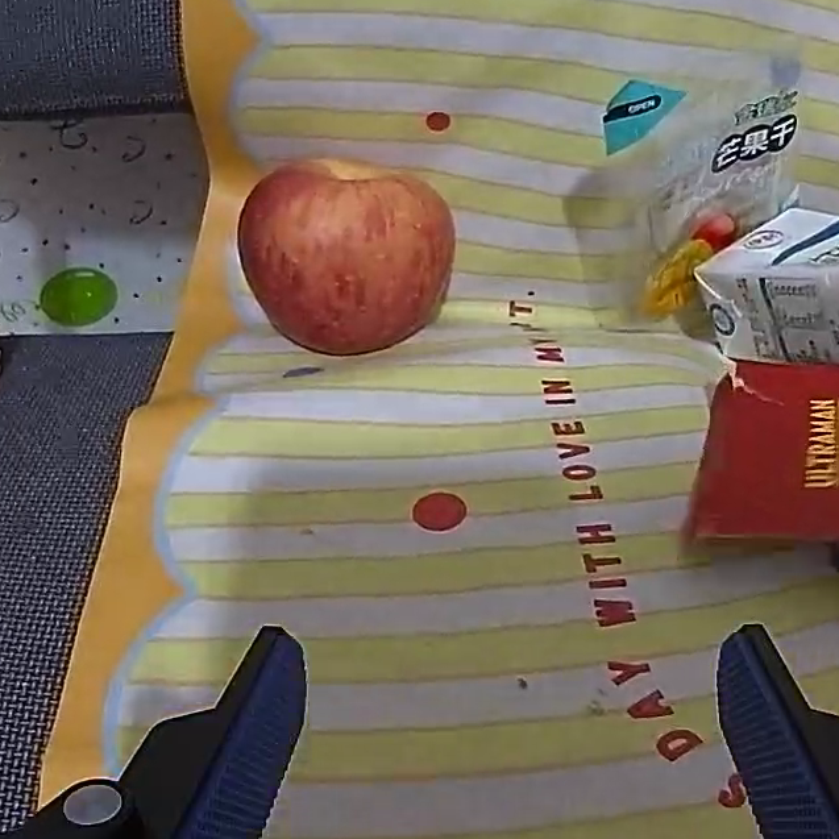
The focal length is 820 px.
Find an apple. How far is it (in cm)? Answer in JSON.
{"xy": [341, 246], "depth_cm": 25.6}
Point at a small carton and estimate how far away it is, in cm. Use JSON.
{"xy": [817, 289], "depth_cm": 25.4}
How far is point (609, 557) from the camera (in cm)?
21.6
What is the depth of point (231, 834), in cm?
8.3
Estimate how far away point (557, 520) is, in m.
0.23
